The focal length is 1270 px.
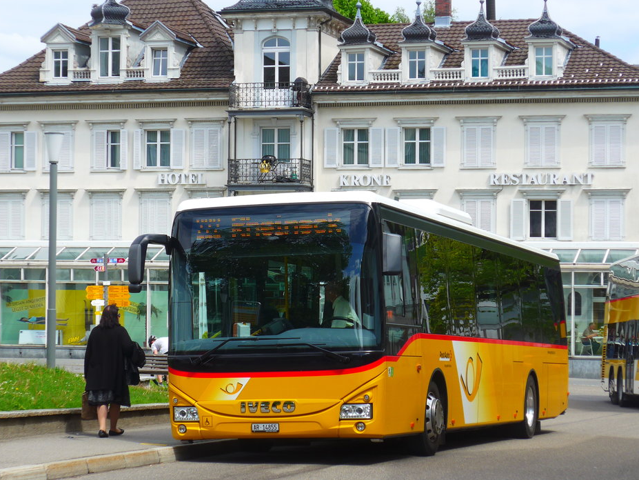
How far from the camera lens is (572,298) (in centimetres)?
4890

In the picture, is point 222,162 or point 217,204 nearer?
point 217,204

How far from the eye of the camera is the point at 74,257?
5261 centimetres

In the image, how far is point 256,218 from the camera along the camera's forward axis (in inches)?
575

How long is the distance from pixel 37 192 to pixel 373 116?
1483 centimetres

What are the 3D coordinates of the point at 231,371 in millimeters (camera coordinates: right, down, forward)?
(-996, 1483, 14276)

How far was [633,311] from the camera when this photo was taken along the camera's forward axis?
103 ft

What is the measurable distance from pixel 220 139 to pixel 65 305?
9.49 metres

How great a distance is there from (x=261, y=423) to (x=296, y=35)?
39.8 metres

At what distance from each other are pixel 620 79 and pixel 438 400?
1433 inches

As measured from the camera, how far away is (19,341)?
53.0m

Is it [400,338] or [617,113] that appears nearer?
[400,338]

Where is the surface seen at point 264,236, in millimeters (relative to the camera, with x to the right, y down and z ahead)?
(-632, -36, 14506)

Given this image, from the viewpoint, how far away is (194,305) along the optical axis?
47.5ft

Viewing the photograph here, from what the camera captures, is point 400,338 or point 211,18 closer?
point 400,338

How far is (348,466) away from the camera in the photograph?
47.0ft

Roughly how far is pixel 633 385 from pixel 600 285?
56.7ft

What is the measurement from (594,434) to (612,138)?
30596mm

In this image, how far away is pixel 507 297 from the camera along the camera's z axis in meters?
19.5

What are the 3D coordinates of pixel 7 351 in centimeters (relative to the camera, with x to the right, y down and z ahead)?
(-1283, 457, 5173)

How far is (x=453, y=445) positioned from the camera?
18.4 metres
